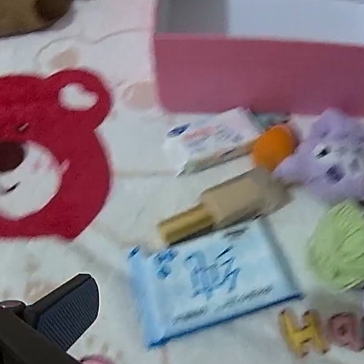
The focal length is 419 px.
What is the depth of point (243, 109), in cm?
42.6
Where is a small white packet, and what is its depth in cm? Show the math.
Location: (212, 138)
Opposite edges: (167, 155), (258, 124)
Apparent size = √((258 − 167)² + (155 − 124)²) = 96 px
Real size ≈ 9.5 cm
Depth = focal length × real size ÷ apparent size = 419 × 9.5 ÷ 96 = 41.5 cm
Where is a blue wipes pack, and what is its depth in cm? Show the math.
Location: (212, 283)
Opposite edges: (135, 301), (282, 251)
Apparent size = √((282 − 135)² + (301 − 251)²) = 155 px
Real size ≈ 13.5 cm
Depth = focal length × real size ÷ apparent size = 419 × 13.5 ÷ 155 = 36.5 cm
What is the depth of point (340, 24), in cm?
49.1
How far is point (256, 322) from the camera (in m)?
0.34
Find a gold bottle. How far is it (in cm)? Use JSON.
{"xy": [223, 203], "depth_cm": 36.5}
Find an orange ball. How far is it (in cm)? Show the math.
Location: (273, 147)
Opposite edges: (254, 163), (293, 129)
Apparent size = √((293 − 254)² + (163 − 129)²) = 52 px
Real size ≈ 5.0 cm
Depth = focal length × real size ÷ apparent size = 419 × 5.0 ÷ 52 = 40.3 cm
